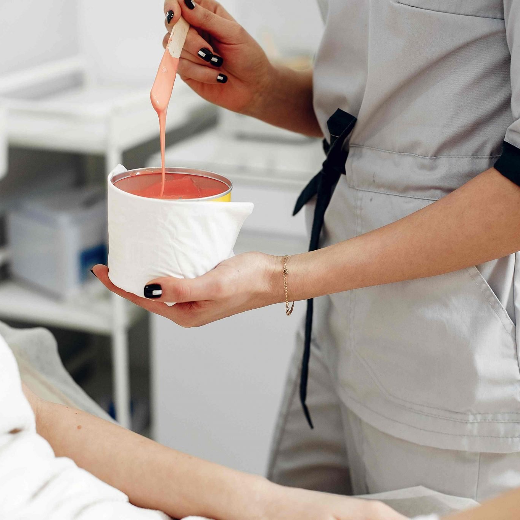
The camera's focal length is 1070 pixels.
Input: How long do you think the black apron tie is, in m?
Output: 0.331 metres.
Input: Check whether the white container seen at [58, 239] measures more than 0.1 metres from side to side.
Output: Yes.
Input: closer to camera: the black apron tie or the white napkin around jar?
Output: The white napkin around jar.
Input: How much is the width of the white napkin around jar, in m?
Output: 0.116 metres.
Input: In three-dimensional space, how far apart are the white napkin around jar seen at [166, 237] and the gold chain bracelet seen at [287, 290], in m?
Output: 0.152 metres.
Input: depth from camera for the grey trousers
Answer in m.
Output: 1.111 metres.
